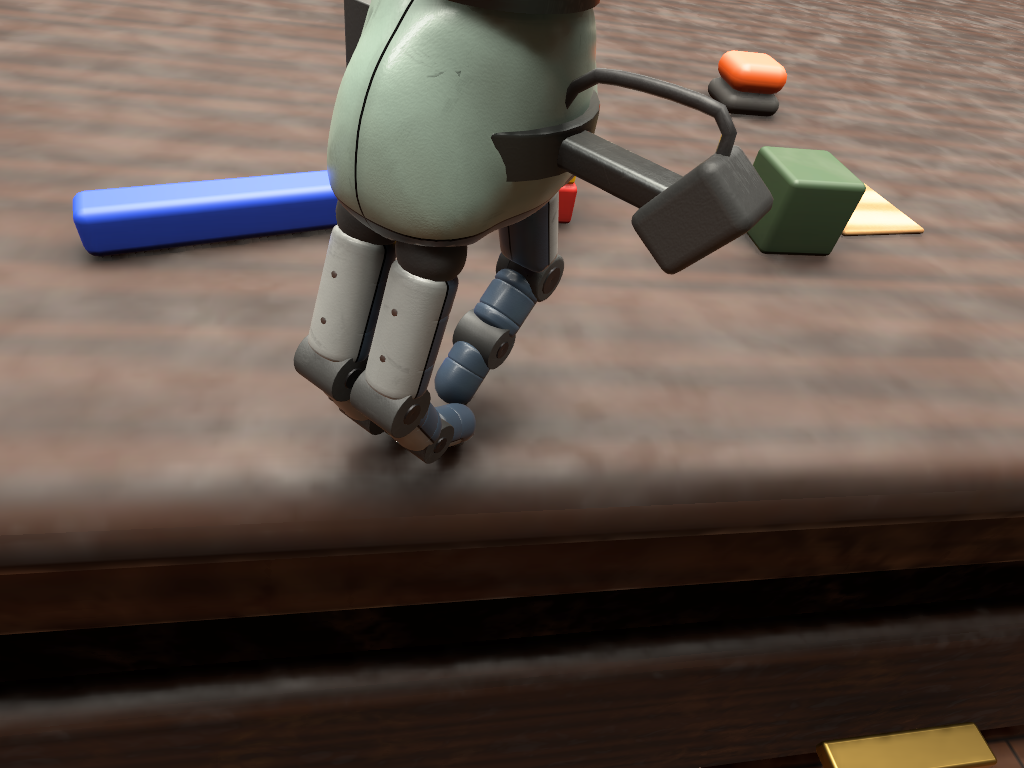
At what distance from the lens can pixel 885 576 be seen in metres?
0.712

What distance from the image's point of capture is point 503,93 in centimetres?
14.5

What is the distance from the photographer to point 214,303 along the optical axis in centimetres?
29.7

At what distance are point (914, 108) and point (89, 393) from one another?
77.3 centimetres

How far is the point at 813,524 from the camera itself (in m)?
0.289

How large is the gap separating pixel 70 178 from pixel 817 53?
0.797m

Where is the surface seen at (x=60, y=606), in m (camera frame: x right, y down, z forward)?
(-0.240, 0.118, 0.337)

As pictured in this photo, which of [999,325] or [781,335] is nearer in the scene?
[781,335]

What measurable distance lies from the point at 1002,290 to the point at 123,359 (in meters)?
0.499

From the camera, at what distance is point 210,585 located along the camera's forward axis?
0.343 m

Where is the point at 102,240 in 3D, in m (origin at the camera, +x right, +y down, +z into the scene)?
(-0.195, -0.068, 0.302)

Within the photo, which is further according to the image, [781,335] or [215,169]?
[215,169]

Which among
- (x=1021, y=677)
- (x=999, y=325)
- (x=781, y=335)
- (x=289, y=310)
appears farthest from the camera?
(x=1021, y=677)

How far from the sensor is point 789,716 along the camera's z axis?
61.9 centimetres

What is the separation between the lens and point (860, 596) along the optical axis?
29.25 inches

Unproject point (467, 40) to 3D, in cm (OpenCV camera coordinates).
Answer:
(-1.0, -7.5, 13.8)

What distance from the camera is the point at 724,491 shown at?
0.879 ft

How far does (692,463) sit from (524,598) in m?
0.404

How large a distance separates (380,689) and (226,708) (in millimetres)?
101

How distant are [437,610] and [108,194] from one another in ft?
1.500

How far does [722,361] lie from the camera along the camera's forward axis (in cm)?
31.6

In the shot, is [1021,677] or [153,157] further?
[1021,677]

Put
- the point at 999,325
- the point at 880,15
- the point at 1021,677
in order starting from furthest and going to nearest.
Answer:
1. the point at 880,15
2. the point at 1021,677
3. the point at 999,325
